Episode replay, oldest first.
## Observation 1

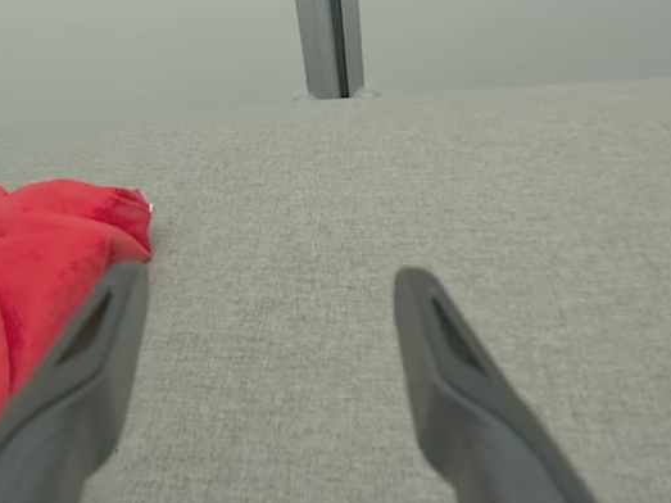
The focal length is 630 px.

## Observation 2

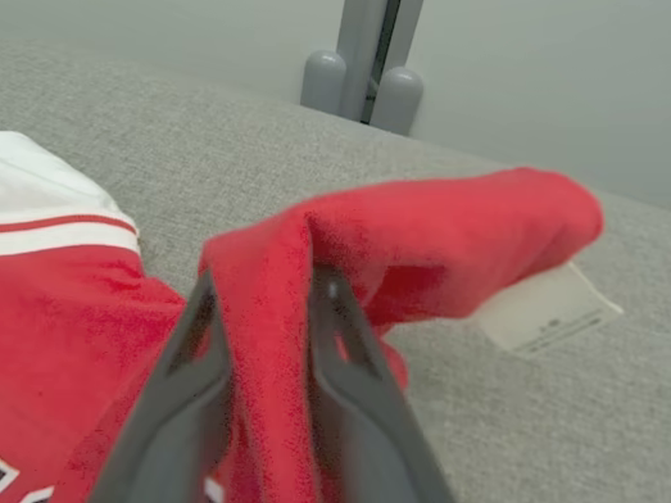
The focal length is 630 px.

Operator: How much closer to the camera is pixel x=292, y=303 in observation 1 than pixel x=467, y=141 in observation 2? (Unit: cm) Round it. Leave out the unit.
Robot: 36
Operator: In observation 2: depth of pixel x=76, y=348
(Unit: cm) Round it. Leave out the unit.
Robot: 17
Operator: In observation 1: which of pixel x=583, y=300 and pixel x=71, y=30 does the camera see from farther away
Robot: pixel x=71, y=30
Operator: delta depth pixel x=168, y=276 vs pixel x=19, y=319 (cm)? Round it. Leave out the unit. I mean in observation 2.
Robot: 3
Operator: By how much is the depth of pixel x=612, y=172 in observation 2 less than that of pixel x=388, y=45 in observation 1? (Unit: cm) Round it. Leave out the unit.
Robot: 9
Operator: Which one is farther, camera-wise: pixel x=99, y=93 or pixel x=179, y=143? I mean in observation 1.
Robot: pixel x=99, y=93
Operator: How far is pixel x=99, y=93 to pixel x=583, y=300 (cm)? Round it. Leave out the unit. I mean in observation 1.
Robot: 65
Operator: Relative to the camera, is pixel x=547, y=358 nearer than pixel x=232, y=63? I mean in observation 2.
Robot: Yes.
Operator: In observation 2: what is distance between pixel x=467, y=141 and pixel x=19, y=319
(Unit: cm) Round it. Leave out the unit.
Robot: 49
